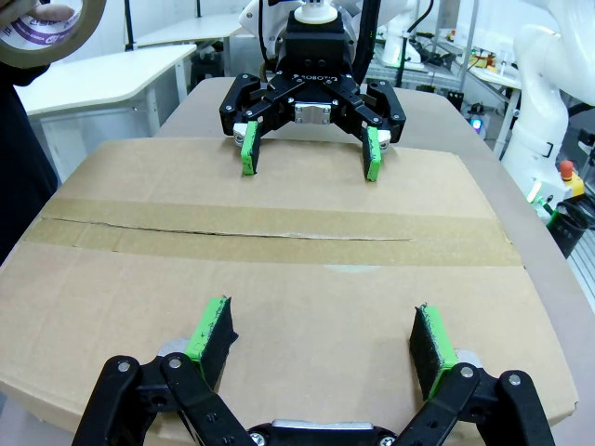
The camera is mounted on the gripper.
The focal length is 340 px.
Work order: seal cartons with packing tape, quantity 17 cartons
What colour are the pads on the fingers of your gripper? The pads on my gripper's fingers are bright green along their edges.
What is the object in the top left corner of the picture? It is a roll of brown packing tape.
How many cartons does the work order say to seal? 17 cartons
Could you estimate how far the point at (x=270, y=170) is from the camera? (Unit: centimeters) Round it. 25 centimetres
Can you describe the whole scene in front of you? A large flat cardboard surface lies in front of me, with a strip of tape across it and a long slit along the strip. Another gripper with green-edged fingers faces me from the far side. White tables and a white robot arm stand in the background.
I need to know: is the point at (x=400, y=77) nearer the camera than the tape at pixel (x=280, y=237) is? no
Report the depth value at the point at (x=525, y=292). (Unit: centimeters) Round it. 16 centimetres
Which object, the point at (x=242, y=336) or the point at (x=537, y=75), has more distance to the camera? the point at (x=537, y=75)
